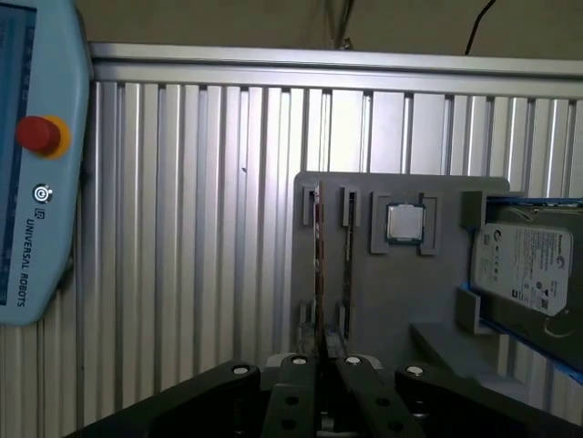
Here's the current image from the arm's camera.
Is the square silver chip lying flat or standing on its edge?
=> It is lying flat.
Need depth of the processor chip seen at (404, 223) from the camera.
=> The range from the camera to the processor chip seen at (404, 223) is 0.331 m.
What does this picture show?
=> A robot gripper is over a ridged metal table with a grey fixture holding computer parts, including a processor chip and a hard drive, and a Universal Robots teach pendant lies to the left.
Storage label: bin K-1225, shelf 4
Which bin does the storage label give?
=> The label gives bin K-1225.
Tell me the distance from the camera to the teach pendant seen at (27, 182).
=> In camera coordinates, the teach pendant seen at (27, 182) has a depth of 0.310 m.
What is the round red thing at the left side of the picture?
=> It is an emergency stop button.
